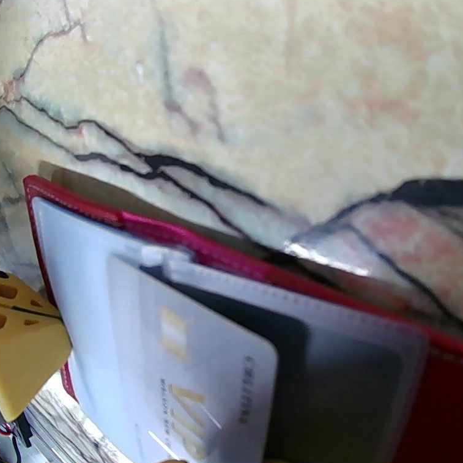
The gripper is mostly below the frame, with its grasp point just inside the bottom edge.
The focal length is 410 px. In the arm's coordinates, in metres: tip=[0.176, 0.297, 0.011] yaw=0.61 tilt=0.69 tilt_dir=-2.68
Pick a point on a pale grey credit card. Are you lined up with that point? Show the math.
Pale grey credit card: at (203, 352)
Where the gripper would land if it went straight down: (236, 444)
Gap right in the image ≈ -0.008 m
Gap up in the image ≈ 0.027 m
Image right, in the arm's axes = (cos(yaw), sin(yaw)) = (cos(0.61), sin(0.61)) = (0.820, 0.573)
Image up, in the arm's axes = (-sin(yaw), cos(yaw)) = (-0.573, 0.820)
Move = gap right × image right + gap up × image up = -0.008 × (0.820, 0.573) + 0.027 × (-0.573, 0.820) = (-0.022, 0.018) m
New position = tip + move = (0.176, 0.297) + (-0.022, 0.018) = (0.154, 0.315) m
Length of the move = √((-0.022)² + 0.018²) = 0.028 m
Lined up (within 0.02 m)? 0.028 ≥ 0.02, so no
